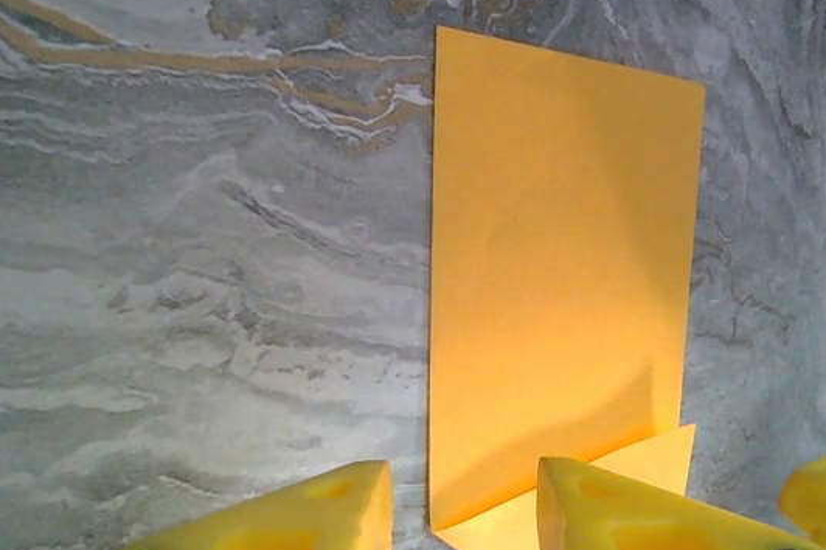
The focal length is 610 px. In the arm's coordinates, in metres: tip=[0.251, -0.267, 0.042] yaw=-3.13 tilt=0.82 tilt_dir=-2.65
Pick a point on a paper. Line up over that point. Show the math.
Paper: pixel (564, 154)
Spot straight below the gripper: (357, 440)
Offset right in the picture ≈ 0.058 m
Offset up in the picture ≈ 0.055 m
Picture right, in the arm's axes = (cos(yaw), sin(yaw)) = (cos(-3.13), sin(-3.13)) = (-1.000, -0.012)
Picture up, in the arm's axes = (-sin(yaw), cos(yaw)) = (0.012, -1.000)
Move = offset right · picture right + offset up · picture up = 0.058 · (-1.000, -0.012) + 0.055 · (0.012, -1.000) = (-0.057, -0.056) m
Goal = tip + move = (0.251, -0.267) + (-0.057, -0.056) = (0.194, -0.323) m
Distance to move = √((-0.057)² + (-0.056)²) = 0.080 m
Lined up before the move (within 0.02 m)? 0.080 ≥ 0.02, so no
